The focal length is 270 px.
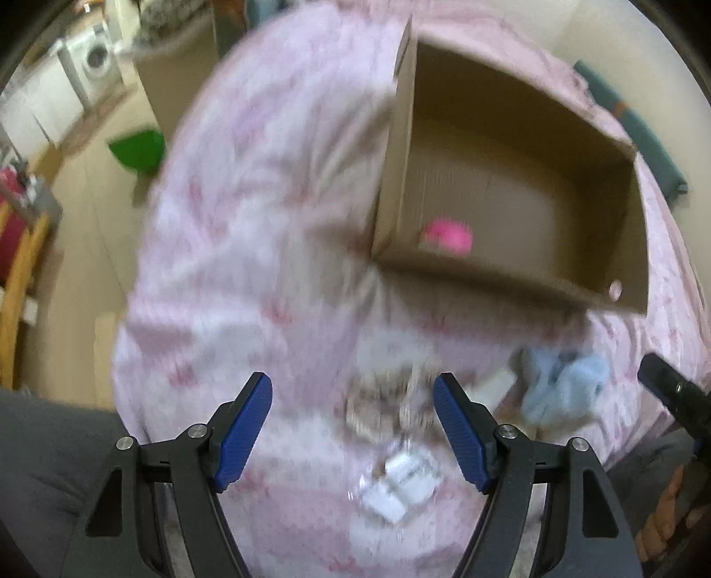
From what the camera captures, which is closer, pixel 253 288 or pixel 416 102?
pixel 253 288

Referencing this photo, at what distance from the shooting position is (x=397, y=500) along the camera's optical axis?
0.149 meters

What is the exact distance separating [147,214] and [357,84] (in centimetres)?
32.7

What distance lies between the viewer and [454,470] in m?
0.168

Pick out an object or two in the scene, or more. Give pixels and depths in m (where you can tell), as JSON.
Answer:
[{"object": "clear packet", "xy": [400, 480]}, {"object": "washing machine", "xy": [98, 58]}, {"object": "beige scrunchie", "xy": [387, 400], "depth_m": 0.179}, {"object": "green bin", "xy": [138, 151]}]

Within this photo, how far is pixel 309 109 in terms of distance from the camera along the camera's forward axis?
266 mm

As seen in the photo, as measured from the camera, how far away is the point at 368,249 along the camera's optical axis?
0.744ft

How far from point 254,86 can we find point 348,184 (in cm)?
18.4

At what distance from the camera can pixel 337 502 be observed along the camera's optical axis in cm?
14.8

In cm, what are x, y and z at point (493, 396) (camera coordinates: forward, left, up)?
(17.0, -10.1, -6.8)

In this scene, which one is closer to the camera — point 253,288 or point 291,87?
point 253,288

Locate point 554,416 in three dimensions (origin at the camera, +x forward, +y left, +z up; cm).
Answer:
(15.3, -15.3, -8.7)

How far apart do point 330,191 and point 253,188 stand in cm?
7.4

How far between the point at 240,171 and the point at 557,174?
14.80 inches

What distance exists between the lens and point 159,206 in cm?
20.6

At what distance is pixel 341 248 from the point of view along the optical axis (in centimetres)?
22.0

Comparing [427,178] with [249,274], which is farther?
[427,178]

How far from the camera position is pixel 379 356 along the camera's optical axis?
198 millimetres
